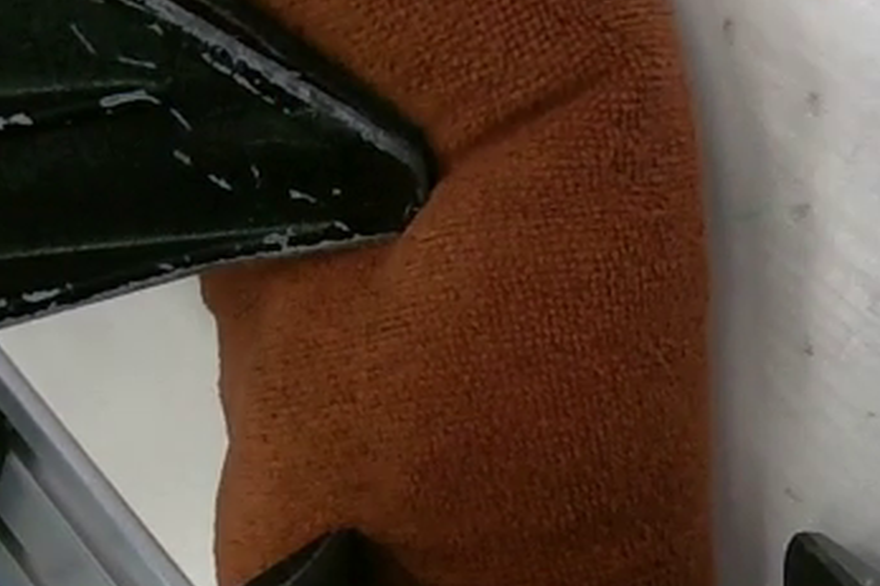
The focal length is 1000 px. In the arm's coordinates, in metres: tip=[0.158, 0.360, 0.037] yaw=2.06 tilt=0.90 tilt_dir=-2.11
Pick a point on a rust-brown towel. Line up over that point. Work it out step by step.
Rust-brown towel: at (472, 394)
Where the gripper would land: (571, 557)
Gap right in the image ~ -0.002 m
Gap up in the image ~ 0.027 m
Image right, in the arm's axes = (cos(yaw), sin(yaw)) = (cos(2.06), sin(2.06)) = (-0.470, 0.883)
Image up, in the arm's axes = (-sin(yaw), cos(yaw)) = (-0.883, -0.470)
Move = gap right * image right + gap up * image up = -0.002 * (-0.470, 0.883) + 0.027 * (-0.883, -0.470) = (-0.023, -0.014) m
Goal = tip + move = (0.158, 0.360) + (-0.023, -0.014) = (0.135, 0.346) m
Length of the move = sqrt((-0.023)**2 + (-0.014)**2) = 0.027 m
Already lined up (within 0.02 m)? 0.027 >= 0.02, so no
